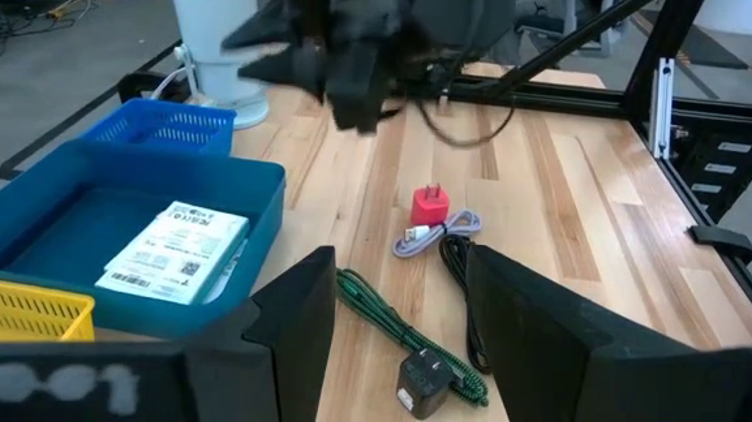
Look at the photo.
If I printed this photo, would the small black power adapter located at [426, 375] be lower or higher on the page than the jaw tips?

In the photo, the small black power adapter located at [426, 375] appears lower than the jaw tips.

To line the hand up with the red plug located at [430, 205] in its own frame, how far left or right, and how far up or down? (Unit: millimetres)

The sideways and vertical offset from the gripper's axis to the red plug located at [430, 205] is 55 millimetres to the right and 111 millimetres down.

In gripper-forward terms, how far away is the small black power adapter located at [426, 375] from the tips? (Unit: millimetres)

The remaining forward travel before the fingers are even with the small black power adapter located at [426, 375] is 141 millimetres.

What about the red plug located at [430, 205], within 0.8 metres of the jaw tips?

yes

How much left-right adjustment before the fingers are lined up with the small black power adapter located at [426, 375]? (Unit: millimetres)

I need to move sideways to line up with the small black power adapter located at [426, 375], and the move is 32 millimetres to the right.

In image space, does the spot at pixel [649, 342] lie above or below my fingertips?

In the frame, the spot at pixel [649, 342] is below the fingertips.

